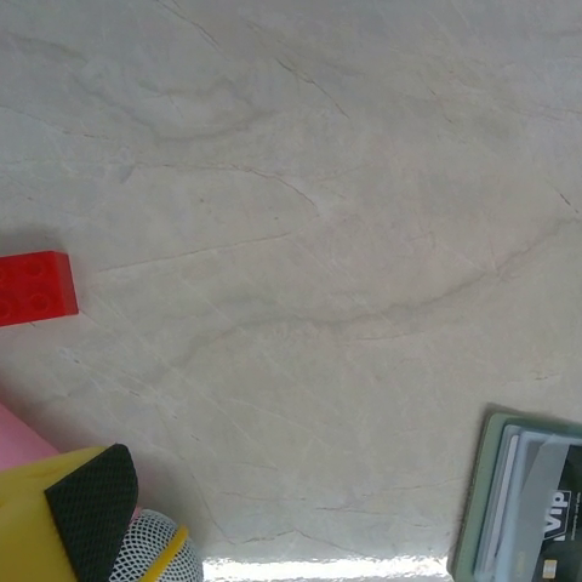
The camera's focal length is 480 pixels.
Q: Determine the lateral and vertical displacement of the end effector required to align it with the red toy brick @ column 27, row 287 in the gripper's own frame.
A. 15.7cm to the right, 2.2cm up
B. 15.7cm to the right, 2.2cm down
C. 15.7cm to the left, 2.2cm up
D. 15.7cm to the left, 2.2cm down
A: D
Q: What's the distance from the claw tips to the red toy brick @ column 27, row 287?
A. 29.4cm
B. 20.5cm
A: B
